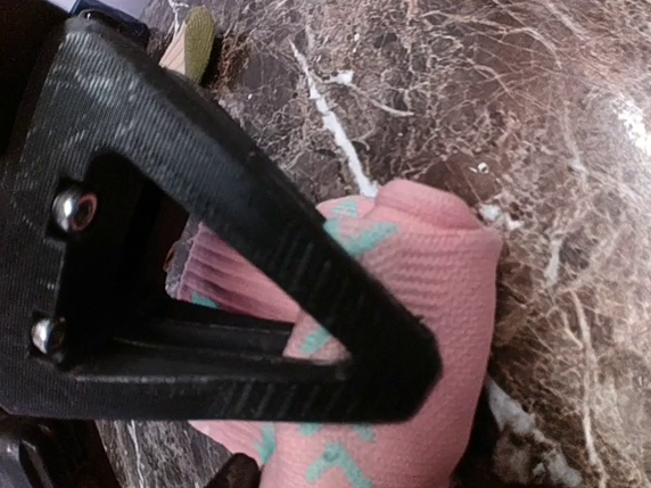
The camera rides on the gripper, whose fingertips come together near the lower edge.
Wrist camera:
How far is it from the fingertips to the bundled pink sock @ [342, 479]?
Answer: Distance is 0.032 m.
